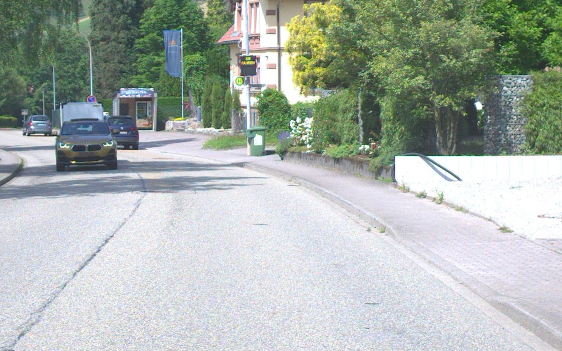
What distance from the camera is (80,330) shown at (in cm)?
1052

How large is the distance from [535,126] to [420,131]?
2720 millimetres

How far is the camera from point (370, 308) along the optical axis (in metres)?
12.0

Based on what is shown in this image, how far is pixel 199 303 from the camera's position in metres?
12.1

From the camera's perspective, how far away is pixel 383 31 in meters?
30.5

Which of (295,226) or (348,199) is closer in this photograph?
(295,226)

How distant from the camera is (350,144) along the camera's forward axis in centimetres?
4005

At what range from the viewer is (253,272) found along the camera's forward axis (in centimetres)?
1471

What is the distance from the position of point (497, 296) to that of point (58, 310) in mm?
3820

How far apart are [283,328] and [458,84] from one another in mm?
19945

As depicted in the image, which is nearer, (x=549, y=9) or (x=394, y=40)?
(x=394, y=40)

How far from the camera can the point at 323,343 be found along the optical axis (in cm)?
999

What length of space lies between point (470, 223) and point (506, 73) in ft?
37.6

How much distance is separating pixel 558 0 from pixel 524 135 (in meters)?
8.73

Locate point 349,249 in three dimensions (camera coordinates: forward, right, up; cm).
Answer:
(1717, 81, -87)

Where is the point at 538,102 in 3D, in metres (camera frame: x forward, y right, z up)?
(30.22, 5.34, 1.51)

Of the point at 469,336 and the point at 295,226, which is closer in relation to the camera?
the point at 469,336

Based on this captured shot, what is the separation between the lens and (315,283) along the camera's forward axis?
45.1 feet

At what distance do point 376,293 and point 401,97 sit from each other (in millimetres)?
16811

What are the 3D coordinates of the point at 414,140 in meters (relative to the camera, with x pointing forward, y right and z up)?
(32.10, 2.94, 0.78)

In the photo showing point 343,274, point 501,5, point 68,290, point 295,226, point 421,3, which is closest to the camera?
point 68,290

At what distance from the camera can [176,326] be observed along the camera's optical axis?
10.8 m

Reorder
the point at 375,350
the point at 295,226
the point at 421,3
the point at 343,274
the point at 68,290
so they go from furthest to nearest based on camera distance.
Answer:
the point at 421,3 > the point at 295,226 > the point at 343,274 > the point at 68,290 > the point at 375,350
